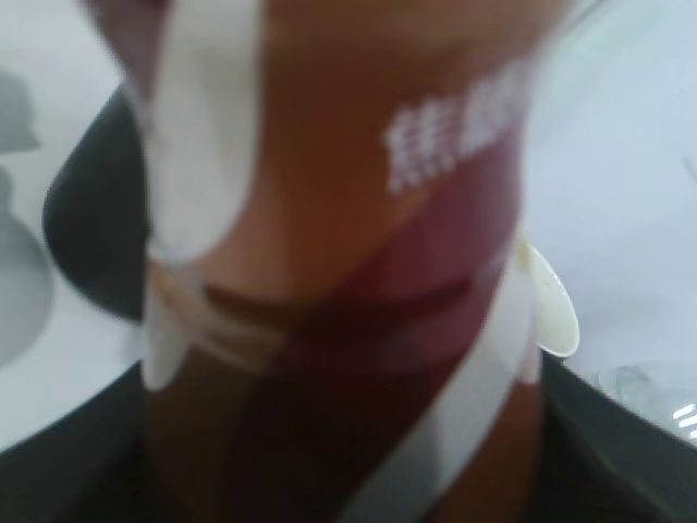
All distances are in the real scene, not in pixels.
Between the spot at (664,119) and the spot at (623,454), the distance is 10.6 in.
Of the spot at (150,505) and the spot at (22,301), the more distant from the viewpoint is the spot at (22,301).
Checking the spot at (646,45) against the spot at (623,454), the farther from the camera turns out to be the spot at (646,45).
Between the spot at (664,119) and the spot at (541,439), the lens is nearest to the spot at (541,439).
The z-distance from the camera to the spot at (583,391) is 3.4 in.
